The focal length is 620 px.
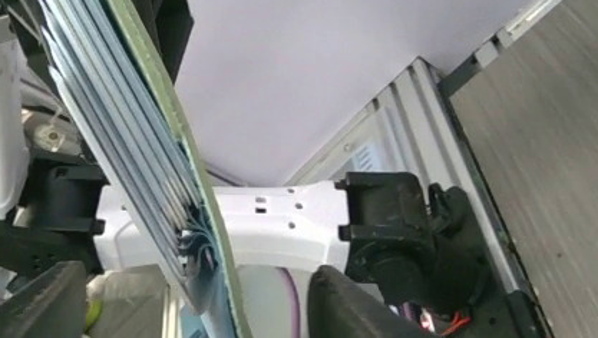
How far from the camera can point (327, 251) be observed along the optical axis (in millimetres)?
472

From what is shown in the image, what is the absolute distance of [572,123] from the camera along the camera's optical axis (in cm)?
56.1

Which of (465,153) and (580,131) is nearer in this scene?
(580,131)

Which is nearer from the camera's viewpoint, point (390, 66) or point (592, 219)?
point (592, 219)

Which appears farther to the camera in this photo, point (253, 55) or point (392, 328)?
point (253, 55)

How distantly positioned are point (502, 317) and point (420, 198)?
0.376 ft

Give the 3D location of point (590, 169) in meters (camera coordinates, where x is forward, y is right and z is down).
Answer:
(0.527, 0.226, 0.002)

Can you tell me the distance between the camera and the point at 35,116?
599 mm

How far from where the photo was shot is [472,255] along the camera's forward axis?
55.1 cm

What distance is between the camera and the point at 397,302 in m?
0.499

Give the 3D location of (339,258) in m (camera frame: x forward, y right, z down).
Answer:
(0.478, 0.029, 0.068)

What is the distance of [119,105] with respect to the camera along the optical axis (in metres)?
0.112

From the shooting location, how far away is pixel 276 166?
88.0 cm

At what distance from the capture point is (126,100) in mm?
112

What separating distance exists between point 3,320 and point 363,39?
0.691 metres

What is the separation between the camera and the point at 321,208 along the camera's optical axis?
48.6 cm

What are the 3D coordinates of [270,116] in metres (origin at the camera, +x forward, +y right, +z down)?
(0.819, -0.040, -0.068)

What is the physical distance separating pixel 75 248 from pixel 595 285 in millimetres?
383

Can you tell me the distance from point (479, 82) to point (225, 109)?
30.5 cm

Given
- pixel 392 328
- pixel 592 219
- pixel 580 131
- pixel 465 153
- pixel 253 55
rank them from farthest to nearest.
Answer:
pixel 253 55 > pixel 465 153 > pixel 580 131 > pixel 592 219 > pixel 392 328

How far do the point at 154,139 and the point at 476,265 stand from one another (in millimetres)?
472

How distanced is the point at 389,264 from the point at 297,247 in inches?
2.70

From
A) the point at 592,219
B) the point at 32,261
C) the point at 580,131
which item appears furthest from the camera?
the point at 580,131
